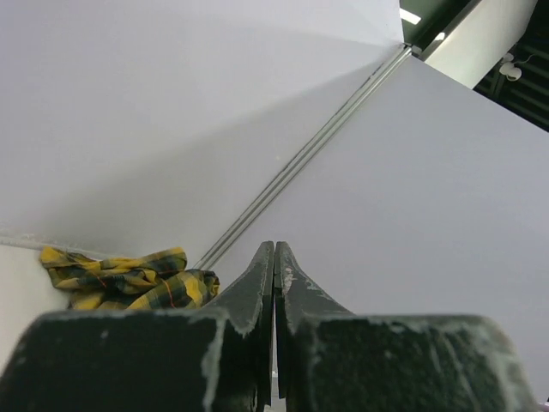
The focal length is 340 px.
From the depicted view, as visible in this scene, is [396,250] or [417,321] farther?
[396,250]

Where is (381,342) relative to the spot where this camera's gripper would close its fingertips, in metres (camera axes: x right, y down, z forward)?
(0.012, -0.006, -0.117)

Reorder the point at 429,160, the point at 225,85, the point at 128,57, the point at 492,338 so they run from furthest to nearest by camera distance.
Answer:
the point at 429,160, the point at 225,85, the point at 128,57, the point at 492,338

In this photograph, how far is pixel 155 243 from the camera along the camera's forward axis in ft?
2.772

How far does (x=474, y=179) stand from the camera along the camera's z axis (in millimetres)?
815

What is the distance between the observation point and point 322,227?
0.930 m

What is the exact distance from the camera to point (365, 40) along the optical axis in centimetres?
84.7

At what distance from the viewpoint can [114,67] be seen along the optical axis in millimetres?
502

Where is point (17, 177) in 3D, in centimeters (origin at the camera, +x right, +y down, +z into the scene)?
(-41.0, -4.4, 51.7)

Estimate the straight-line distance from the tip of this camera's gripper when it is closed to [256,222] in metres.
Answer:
0.865

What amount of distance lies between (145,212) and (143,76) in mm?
319

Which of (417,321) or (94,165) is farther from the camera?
(94,165)

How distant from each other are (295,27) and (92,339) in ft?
2.436

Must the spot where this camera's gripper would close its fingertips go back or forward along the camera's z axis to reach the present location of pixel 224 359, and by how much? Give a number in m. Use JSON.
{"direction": "back", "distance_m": 0.112}

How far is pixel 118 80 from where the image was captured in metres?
0.520

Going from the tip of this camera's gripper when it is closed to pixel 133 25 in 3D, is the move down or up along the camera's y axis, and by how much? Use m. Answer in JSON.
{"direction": "up", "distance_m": 0.280}

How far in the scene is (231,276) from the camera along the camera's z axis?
3.275 ft

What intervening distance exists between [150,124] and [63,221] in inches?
9.77

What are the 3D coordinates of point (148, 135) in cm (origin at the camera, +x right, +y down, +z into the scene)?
(-24.5, -13.1, 62.3)

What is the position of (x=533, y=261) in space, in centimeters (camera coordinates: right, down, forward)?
(55.9, 12.3, 72.9)

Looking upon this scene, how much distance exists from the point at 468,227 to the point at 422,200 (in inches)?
4.83

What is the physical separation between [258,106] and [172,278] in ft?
1.376

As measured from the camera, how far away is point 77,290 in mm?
585

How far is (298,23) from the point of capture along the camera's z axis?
0.670 meters

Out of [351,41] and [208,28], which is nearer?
[208,28]

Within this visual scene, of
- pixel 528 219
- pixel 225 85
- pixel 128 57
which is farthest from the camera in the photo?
pixel 528 219

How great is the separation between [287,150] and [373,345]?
934 millimetres
